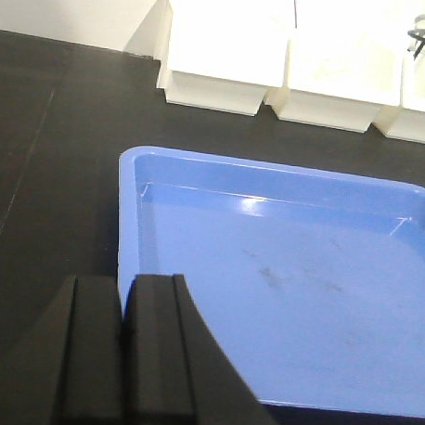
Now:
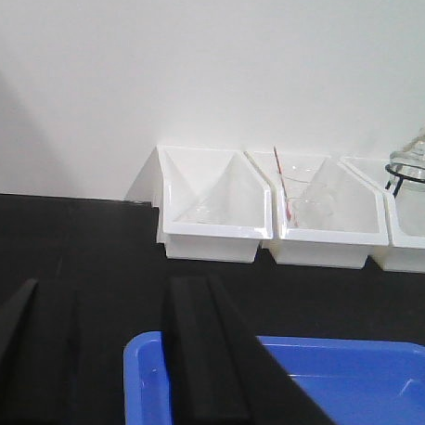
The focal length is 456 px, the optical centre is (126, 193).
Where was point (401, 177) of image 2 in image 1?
[423, 41]
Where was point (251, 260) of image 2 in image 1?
[254, 112]
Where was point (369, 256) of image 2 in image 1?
[373, 123]
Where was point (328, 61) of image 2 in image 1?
out of view
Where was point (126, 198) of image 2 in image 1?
[126, 49]
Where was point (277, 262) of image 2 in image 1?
[280, 117]
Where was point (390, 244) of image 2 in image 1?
[399, 105]
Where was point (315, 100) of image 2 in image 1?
out of view
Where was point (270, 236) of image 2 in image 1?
[279, 84]
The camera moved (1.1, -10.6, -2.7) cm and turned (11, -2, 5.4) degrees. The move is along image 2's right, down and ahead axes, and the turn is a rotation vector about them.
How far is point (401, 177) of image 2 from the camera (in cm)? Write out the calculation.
Same point in image 1: (423, 41)
Lens distortion: small
Corrected for the turn = (423, 41) rotated by (-11, 2, -5.4) degrees = (419, 104)
Shift in y = 104 - 177 = -73 px
Pixels from centre = 104 - 193 = -89 px
Depth = (focal length * move down - pixels from centre * move ahead) / shift = (456 * (-10.6) - (-89) * (-2.7)) / (-73) = (-4833.6 - 240.3) / (-73) = -5073.9 / (-73) = 69.5 cm
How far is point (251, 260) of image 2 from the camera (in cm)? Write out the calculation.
Same point in image 1: (254, 112)
Lens distortion: small
Corrected for the turn = (254, 112) rotated by (-11, 2, -5.4) degrees = (265, 188)
Shift in y = 188 - 260 = -72 px
Pixels from centre = 188 - 193 = -5 px
Depth = (focal length * move down - pixels from centre * move ahead) / shift = (456 * (-10.6) - (-5) * (-2.7)) / (-72) = (-4833.6 - 13.5) / (-72) = -4847.1 / (-72) = 67.3 cm
